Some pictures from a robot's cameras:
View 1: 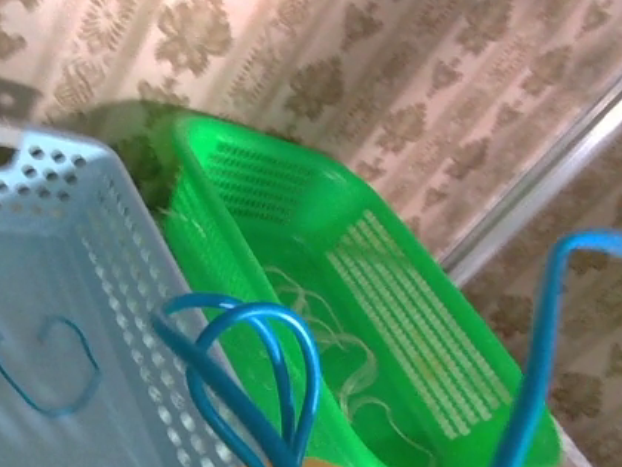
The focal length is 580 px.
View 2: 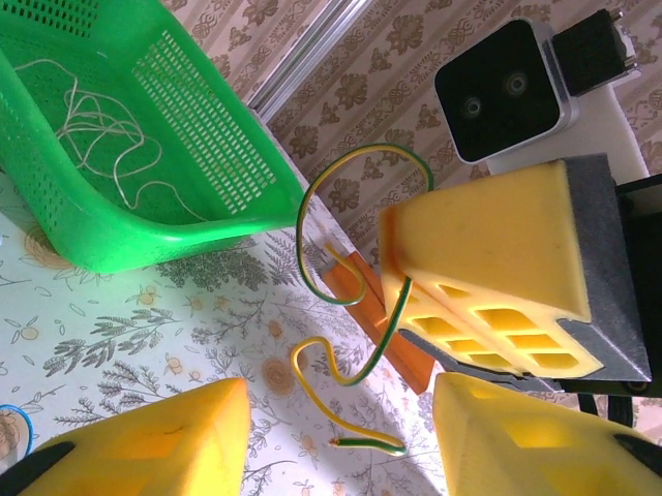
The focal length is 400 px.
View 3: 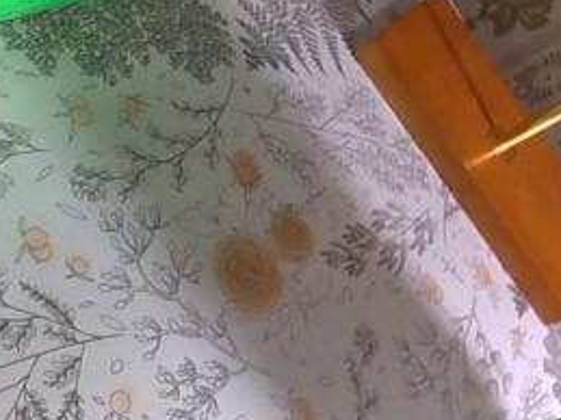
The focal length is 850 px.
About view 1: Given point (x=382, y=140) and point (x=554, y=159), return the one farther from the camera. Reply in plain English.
I'd go with point (x=554, y=159).
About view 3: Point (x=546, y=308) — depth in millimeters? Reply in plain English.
547 mm, roughly.
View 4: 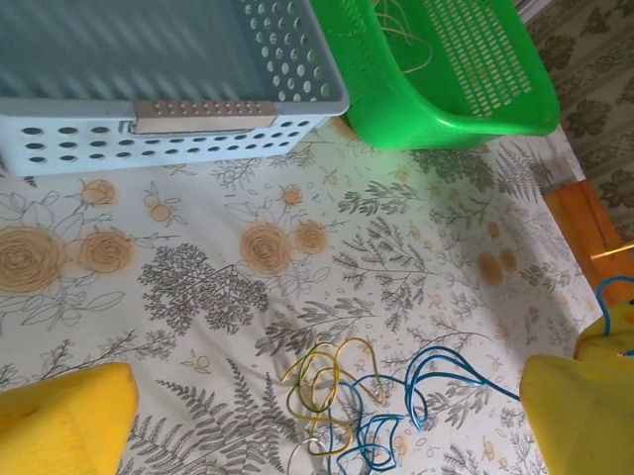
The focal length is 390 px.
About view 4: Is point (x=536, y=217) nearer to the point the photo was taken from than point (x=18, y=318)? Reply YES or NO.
NO
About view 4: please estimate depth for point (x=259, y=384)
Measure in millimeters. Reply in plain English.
About 252 mm.
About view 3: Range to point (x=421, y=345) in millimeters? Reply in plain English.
That's 454 mm.
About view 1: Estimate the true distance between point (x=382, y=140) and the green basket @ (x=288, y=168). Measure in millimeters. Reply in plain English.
Around 133 mm, point to point.
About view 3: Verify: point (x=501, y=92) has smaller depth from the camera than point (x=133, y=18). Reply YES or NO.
NO
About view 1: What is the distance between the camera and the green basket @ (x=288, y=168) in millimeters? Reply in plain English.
Maybe 600 mm.
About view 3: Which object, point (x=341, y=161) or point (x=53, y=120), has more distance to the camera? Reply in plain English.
point (x=341, y=161)
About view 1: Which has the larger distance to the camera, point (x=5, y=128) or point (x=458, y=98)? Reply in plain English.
Point (x=458, y=98) is deeper.
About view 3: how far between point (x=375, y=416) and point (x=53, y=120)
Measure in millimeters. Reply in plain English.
It's about 204 mm.
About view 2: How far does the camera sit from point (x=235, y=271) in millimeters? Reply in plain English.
The camera is 442 mm from point (x=235, y=271).
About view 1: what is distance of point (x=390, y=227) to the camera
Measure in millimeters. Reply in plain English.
It's roughly 614 mm from the lens.
